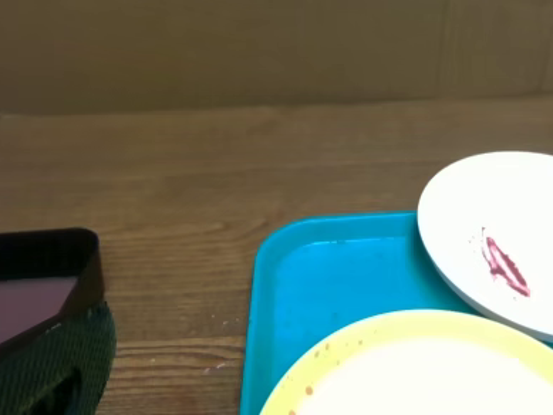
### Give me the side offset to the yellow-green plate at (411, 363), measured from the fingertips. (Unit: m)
0.042 right

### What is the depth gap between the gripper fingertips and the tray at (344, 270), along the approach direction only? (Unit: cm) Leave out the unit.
19.8

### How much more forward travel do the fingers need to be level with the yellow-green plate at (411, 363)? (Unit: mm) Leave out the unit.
117

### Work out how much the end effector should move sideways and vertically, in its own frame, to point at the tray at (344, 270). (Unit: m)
0.004 right, then 0.149 down

